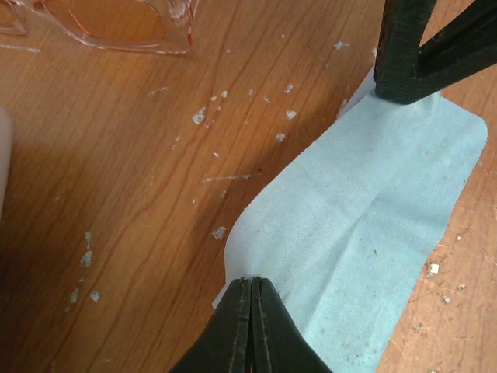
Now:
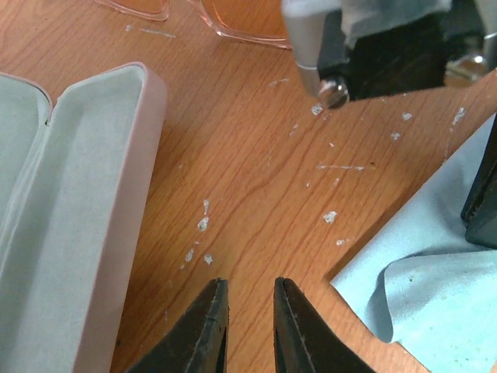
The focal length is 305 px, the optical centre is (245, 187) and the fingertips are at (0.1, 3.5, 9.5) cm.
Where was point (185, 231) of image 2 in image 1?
[67, 270]
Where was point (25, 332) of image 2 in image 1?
out of view
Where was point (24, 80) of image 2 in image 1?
out of view
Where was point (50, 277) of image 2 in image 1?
out of view
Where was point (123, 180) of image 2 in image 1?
out of view
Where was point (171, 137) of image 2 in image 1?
[44, 167]
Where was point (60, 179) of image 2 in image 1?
out of view
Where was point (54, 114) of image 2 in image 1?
out of view
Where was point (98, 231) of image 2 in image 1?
out of view
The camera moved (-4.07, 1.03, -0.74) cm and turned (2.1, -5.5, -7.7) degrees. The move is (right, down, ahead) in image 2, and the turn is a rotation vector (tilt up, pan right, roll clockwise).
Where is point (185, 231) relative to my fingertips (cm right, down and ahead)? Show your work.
Same point in image 1: (67, 270)
Lens distortion: small
With the camera's turn undone = (67, 270) rotated by (-2.1, 5.5, 7.7) degrees = (93, 256)
Shift in x = 93 - 185 = -92 px
Pixels from centre = 93 - 245 = -152 px
Depth = (focal length * move right - pixels from centre * move ahead) / shift = (305 * (-4.07) - (-152) * (-0.74)) / (-92) = (-1241.35 - 112.48) / (-92) = -1353.83 / (-92) = 14.7 cm
Right of the camera = (x - centre x) * depth / focal length = (185 - 245) * 14.7 / 305 = -2.9 cm
Down from the camera = (y - centre y) * depth / focal length = (231 - 187) * 14.7 / 305 = 2.1 cm
Offset = (right, down, depth) - fingertips = (-2.9, 2.1, 14.7) - (0.1, 3.5, 9.5) = (-3.0, -1.4, 5.2) cm
Between the fingers? no
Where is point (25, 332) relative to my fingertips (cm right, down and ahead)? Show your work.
Same point in image 1: out of view, so can't triangulate
Estimated depth ~ 13.1 cm
Right of the camera ~ -9.6 cm
Down from the camera ~ 6.3 cm
Offset = (right, down, depth) - fingertips = (-9.6, 6.3, 13.1) - (0.1, 3.5, 9.5) = (-9.7, 2.8, 3.6) cm
Between the fingers? no
